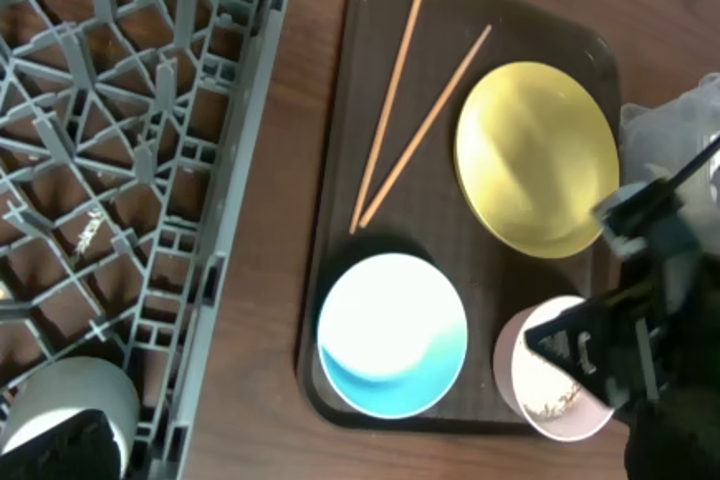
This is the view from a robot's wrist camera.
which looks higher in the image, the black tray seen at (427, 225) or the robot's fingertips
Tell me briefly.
The black tray seen at (427, 225) is higher in the image.

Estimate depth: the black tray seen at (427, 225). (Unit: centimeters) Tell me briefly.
Depth: 47.3 centimetres.

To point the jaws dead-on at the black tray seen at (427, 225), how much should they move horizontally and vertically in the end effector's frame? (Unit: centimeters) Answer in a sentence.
To center the black tray seen at (427, 225) on the tool axis, the gripper moves 5.6 centimetres to the right and 12.2 centimetres down.

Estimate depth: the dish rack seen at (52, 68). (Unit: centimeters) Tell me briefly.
Depth: 37.0 centimetres.

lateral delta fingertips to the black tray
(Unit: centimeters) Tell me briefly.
Something like 5.6 centimetres to the right.

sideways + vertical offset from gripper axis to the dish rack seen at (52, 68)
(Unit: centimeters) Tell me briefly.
Approximately 21.6 centimetres to the left and 1.9 centimetres up.

